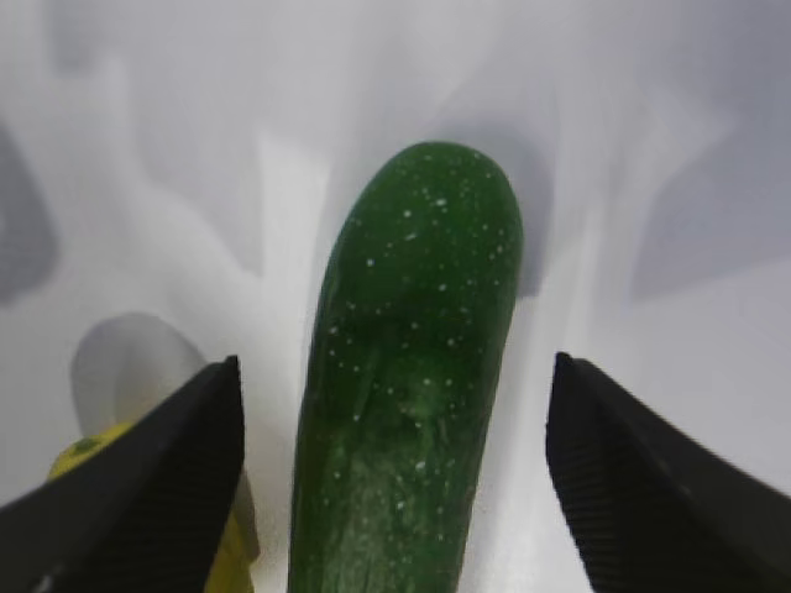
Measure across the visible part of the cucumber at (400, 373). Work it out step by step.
Physical size ≈ 3.8 cm
Opposite edges: (311, 356), (493, 392)
Size in the image = √((493 − 311)² + (392 − 356)²) = 186 px
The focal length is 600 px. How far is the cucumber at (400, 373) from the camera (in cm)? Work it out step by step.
Depth = focal length × physical size / size in the image = 600 × 3.8 / 186 = 12.3 cm
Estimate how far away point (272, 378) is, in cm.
16.5
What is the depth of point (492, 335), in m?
0.122
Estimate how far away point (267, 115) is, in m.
0.151
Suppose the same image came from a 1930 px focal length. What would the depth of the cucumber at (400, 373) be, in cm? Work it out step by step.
Depth = focal length × physical size / size in the image = 1930 × 3.8 / 186 = 39.4 cm
